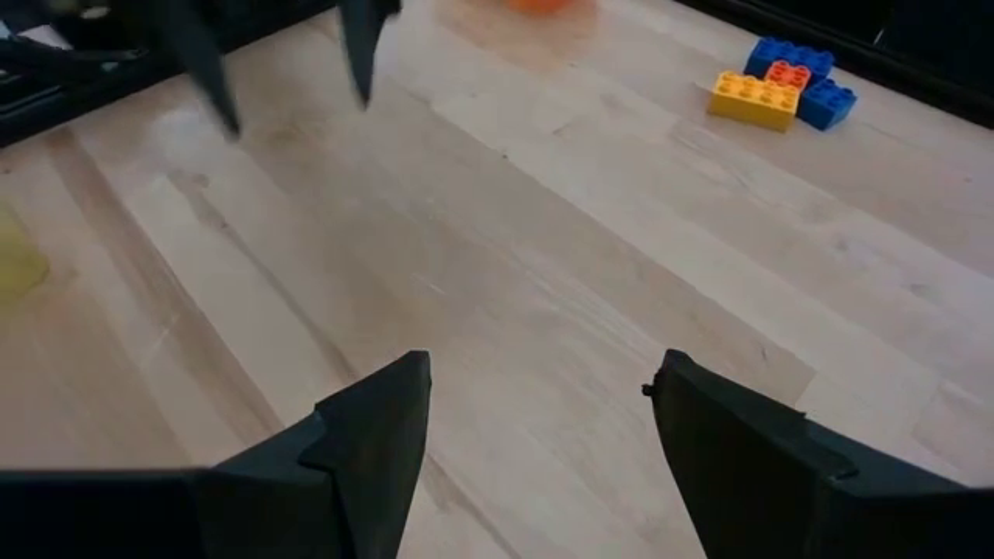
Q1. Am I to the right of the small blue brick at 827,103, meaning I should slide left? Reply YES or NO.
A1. NO

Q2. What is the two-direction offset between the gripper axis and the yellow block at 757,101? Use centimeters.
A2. It's 19.4 centimeters to the right and 5.1 centimeters up in the gripper's frame.

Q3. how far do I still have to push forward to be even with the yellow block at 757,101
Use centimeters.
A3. 32.7 centimeters more.

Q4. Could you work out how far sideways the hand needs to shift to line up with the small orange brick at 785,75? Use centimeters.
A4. Something like 22.5 centimeters to the right.

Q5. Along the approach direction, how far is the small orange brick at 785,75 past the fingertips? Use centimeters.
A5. It's 35.1 centimeters.

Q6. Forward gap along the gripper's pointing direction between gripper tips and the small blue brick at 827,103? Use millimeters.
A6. Looks like 324 millimeters.

